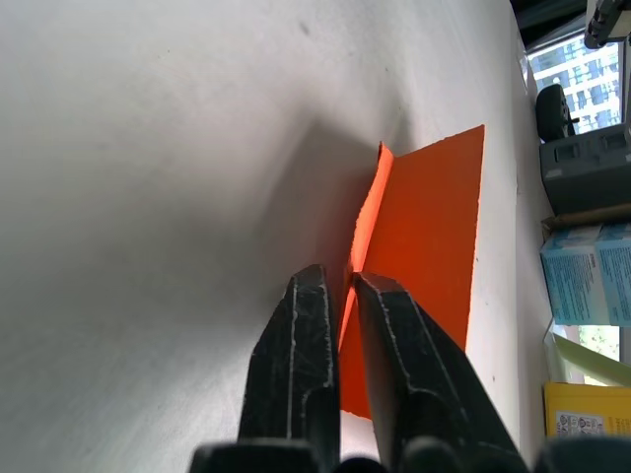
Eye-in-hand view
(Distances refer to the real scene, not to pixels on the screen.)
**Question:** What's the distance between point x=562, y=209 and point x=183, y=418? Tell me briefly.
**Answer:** Straight-line distance, point x=562, y=209 to point x=183, y=418: 24 inches.

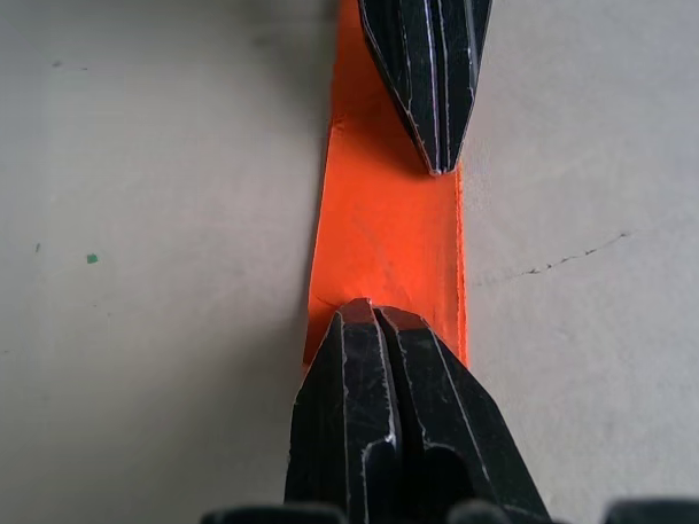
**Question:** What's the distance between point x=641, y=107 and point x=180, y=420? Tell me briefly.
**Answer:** Straight-line distance, point x=641, y=107 to point x=180, y=420: 6 inches.

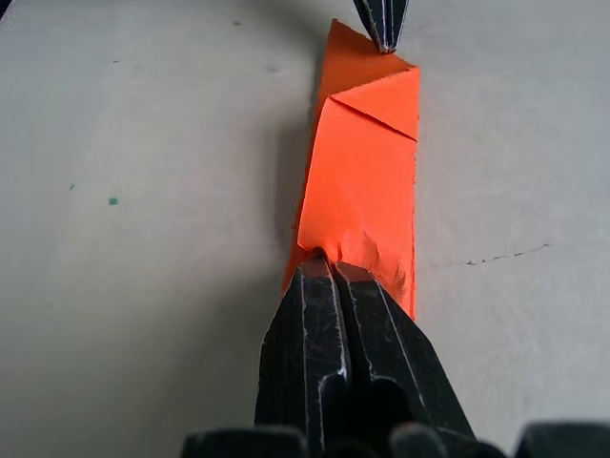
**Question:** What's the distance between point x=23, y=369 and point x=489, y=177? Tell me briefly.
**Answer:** Straight-line distance, point x=23, y=369 to point x=489, y=177: 6 inches.

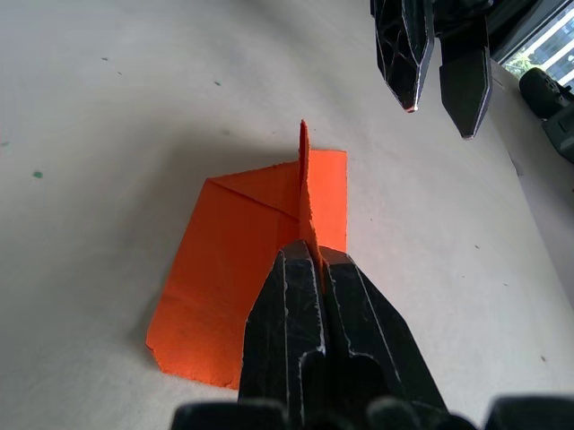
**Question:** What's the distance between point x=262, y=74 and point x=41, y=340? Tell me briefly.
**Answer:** Straight-line distance, point x=262, y=74 to point x=41, y=340: 7 inches.

